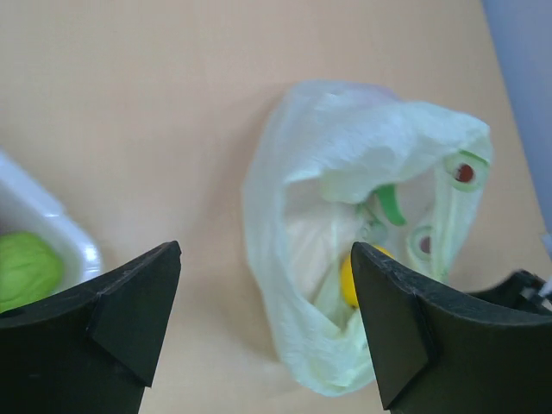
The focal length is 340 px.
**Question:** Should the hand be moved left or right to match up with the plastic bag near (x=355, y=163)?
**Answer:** Going by the photo, right.

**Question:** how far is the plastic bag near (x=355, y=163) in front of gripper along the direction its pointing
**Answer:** Around 116 millimetres forward.

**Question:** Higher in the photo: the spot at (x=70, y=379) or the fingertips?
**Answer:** In the photo, the fingertips appear higher than the spot at (x=70, y=379).

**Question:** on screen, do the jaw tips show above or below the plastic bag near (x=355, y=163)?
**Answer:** The jaw tips appear below the plastic bag near (x=355, y=163) in the picture.

